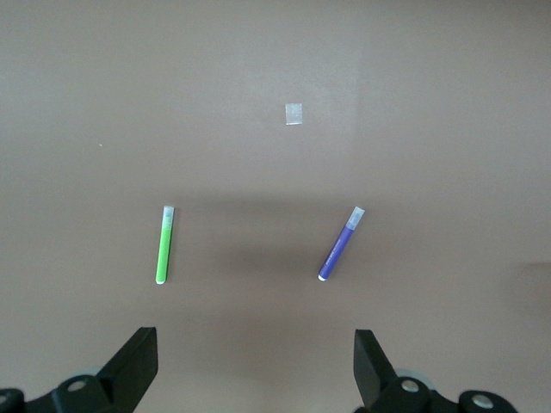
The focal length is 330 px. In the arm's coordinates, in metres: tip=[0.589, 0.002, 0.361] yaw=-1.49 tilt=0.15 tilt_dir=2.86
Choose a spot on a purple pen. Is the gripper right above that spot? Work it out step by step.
Purple pen: pixel (355, 218)
Going straight down, the gripper lands at: (284, 195)
Gap right in the image: about 0.113 m
Gap up in the image: about -0.040 m
Image right, in the arm's axes = (cos(yaw), sin(yaw)) = (cos(-1.49), sin(-1.49)) = (0.081, -0.997)
Image up, in the arm's axes = (-sin(yaw), cos(yaw)) = (0.997, 0.081)
Move = gap right * image right + gap up * image up = 0.113 * (0.081, -0.997) + (-0.040) * (0.997, 0.081) = (-0.031, -0.116) m
Goal = tip + move = (0.589, 0.002) + (-0.031, -0.116) = (0.558, -0.114) m
Length of the move = sqrt((-0.031)^2 + (-0.116)^2) = 0.120 m
Lined up (within 0.02 m)? 0.120 >= 0.02, so no
